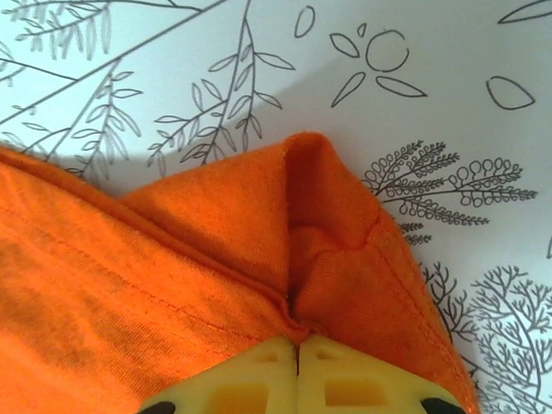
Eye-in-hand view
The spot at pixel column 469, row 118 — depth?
~75 mm
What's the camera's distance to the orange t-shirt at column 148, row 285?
~106 mm
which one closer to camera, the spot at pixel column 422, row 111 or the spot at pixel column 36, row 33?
the spot at pixel column 422, row 111
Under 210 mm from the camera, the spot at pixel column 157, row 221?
yes
